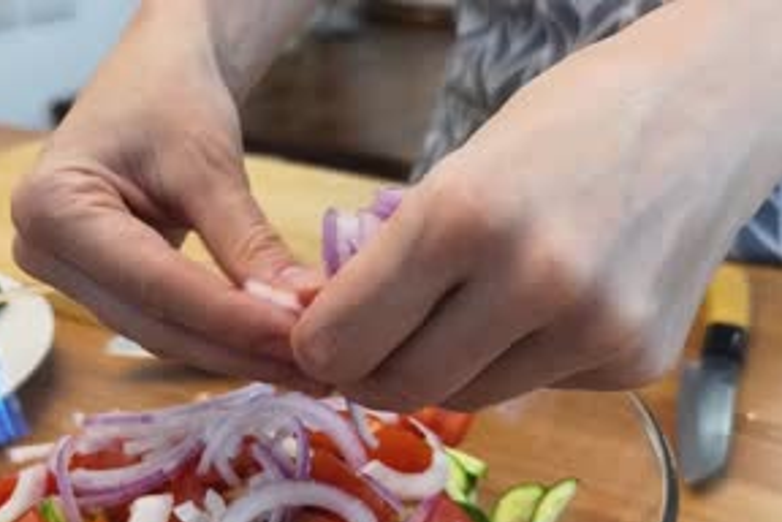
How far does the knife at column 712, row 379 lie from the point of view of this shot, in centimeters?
68.6 centimeters
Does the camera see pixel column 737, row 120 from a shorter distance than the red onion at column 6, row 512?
yes
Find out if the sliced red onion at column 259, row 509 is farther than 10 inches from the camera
yes
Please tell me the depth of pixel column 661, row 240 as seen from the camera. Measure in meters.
0.497 meters
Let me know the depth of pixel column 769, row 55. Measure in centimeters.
51.9 centimeters
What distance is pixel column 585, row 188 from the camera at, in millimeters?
485 millimeters
